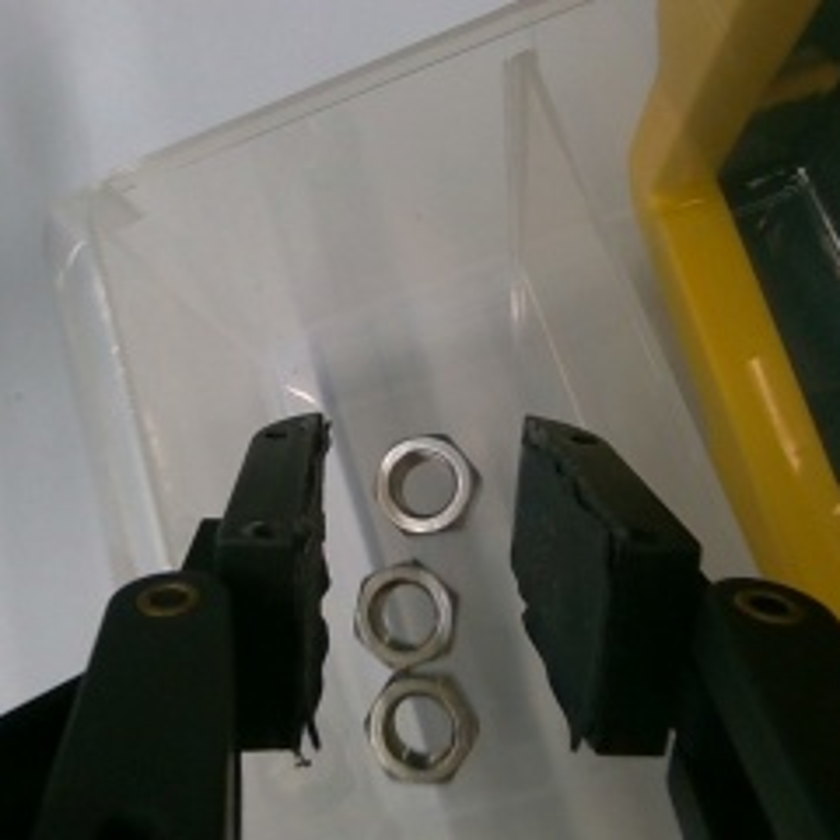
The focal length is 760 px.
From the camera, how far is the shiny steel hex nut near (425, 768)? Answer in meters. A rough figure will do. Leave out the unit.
0.15
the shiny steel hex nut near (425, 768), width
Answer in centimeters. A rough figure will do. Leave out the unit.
2
